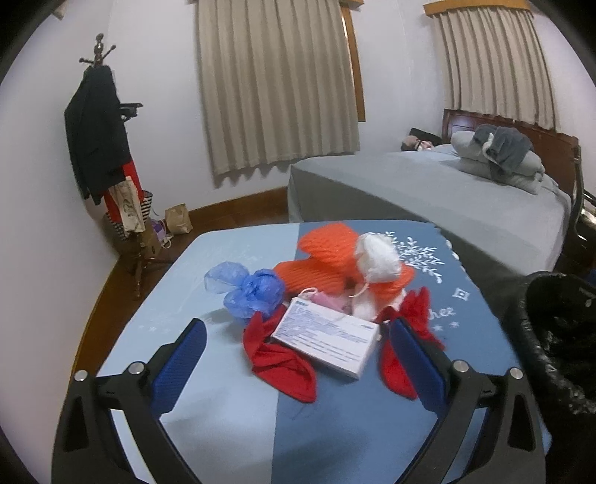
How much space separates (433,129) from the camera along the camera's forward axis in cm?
227.9

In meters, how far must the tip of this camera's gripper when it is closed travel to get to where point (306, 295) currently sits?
0.140

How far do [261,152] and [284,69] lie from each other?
0.880m

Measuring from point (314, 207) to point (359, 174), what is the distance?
17.93 inches

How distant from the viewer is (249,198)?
213.2 centimetres

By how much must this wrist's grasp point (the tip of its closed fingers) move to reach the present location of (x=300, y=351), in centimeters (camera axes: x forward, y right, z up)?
(8.8, 0.2, -6.4)

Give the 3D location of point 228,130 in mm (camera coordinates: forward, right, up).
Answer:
(1735, -609, 1091)

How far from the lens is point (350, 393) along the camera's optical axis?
0.195 m

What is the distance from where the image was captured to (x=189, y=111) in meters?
1.552

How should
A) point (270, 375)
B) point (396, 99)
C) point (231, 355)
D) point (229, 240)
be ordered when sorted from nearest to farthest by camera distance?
point (270, 375) → point (231, 355) → point (229, 240) → point (396, 99)

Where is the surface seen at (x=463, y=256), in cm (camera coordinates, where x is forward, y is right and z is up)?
(55.2, 49.6, -0.7)

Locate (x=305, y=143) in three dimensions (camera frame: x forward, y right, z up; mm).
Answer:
(2044, 74, 1081)

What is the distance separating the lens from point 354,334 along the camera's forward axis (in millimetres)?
208

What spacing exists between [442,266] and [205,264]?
0.457 meters

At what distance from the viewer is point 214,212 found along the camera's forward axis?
2061mm

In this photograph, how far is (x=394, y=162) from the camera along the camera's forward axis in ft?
4.633

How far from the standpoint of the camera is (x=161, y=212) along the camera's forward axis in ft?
6.155

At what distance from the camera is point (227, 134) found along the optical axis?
176.3 centimetres

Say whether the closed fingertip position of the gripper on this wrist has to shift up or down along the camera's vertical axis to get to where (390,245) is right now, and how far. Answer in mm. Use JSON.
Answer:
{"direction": "up", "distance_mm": 43}

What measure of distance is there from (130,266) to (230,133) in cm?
137.1

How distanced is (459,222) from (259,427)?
751 millimetres

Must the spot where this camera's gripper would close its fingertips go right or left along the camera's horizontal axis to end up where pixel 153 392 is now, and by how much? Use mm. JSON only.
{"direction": "left", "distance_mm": 50}

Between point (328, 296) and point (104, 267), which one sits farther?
point (104, 267)

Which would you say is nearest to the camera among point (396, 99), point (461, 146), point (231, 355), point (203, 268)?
point (231, 355)

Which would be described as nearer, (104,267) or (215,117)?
(104,267)

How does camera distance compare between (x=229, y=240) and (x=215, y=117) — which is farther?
(x=215, y=117)

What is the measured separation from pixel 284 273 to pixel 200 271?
0.653 ft
